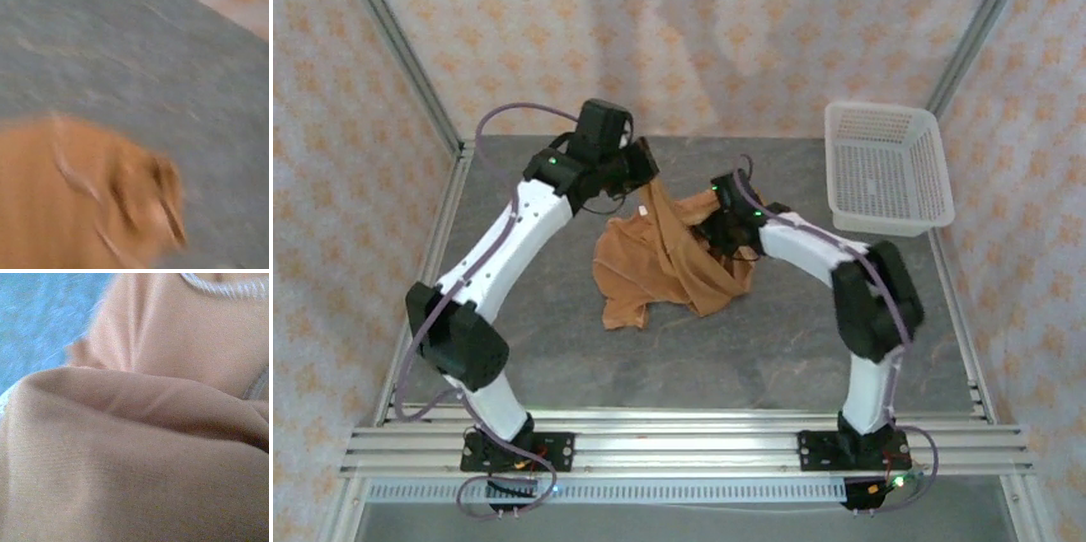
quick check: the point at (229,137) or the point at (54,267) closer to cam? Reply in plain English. The point at (54,267), it seems.
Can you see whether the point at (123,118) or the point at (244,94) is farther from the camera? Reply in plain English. It's the point at (244,94).
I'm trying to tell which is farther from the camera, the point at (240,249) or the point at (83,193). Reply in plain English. The point at (240,249) lies farther out.
